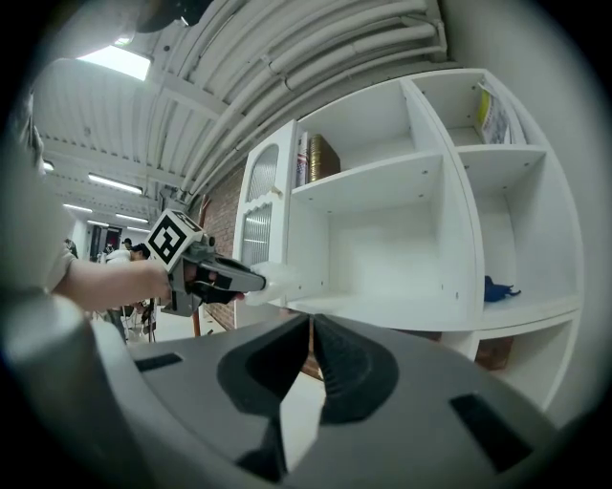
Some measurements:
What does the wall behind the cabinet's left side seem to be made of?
It seems to be made of brick.

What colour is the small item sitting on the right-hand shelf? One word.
Blue

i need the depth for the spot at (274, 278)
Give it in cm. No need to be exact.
25

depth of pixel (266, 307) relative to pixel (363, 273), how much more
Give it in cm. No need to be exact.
15

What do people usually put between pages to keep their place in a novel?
A bookmark

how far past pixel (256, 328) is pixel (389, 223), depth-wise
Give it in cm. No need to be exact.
38

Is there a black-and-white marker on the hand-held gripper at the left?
Yes, there's a marker cube on it.

